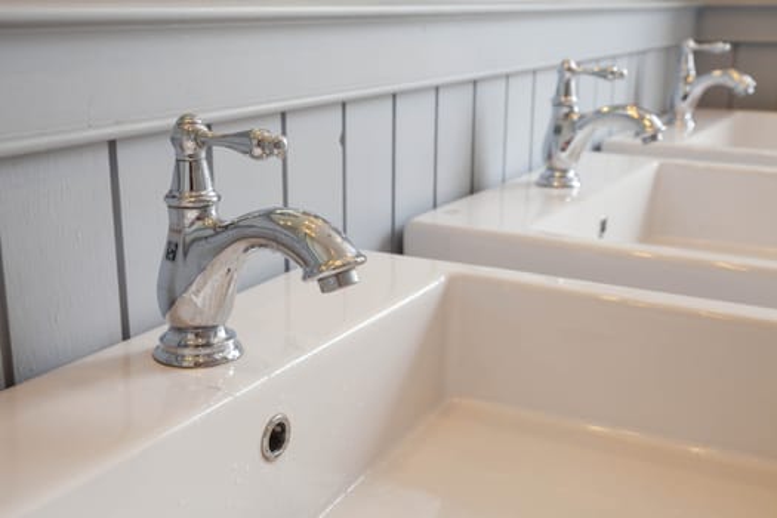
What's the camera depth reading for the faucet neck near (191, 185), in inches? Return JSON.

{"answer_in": 33.4}

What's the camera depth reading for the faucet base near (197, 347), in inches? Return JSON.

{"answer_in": 34.4}

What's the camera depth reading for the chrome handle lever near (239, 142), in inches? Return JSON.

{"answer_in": 32.0}

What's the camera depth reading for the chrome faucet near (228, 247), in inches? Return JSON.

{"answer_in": 33.3}

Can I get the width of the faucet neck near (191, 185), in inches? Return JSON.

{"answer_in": 1.1}

